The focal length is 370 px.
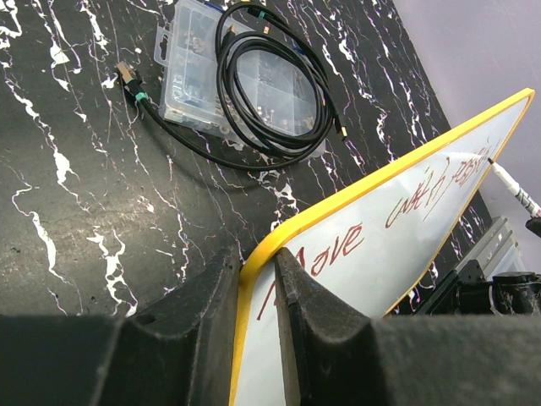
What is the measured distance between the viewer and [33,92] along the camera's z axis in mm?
313

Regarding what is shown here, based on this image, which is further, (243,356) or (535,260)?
(535,260)

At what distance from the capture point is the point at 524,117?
0.698m

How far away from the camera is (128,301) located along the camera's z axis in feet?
1.033

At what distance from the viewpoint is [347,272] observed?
0.759ft

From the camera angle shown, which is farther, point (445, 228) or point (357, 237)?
point (445, 228)

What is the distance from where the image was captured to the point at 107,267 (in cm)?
31.2

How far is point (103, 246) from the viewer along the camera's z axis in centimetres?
31.4

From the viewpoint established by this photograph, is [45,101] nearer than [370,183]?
No

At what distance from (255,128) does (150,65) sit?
0.438 feet

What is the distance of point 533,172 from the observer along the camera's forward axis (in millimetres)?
717

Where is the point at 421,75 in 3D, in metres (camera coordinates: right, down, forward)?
(0.306, -0.258, 0.747)

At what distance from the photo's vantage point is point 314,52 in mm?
467

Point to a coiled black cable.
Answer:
[272, 85]

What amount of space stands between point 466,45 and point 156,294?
746 mm

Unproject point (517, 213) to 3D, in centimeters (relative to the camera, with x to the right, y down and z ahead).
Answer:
(51.9, 2.2, 77.1)

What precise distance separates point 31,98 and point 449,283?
621 millimetres

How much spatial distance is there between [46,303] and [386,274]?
28.0 centimetres
